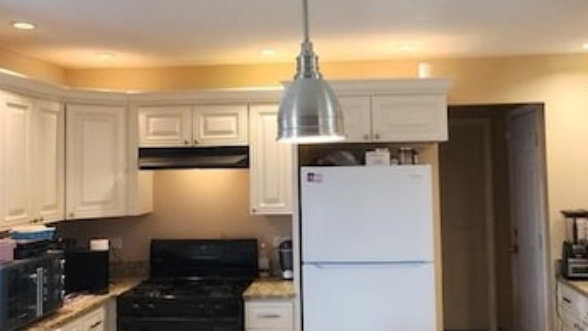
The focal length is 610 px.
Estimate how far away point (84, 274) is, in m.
3.867
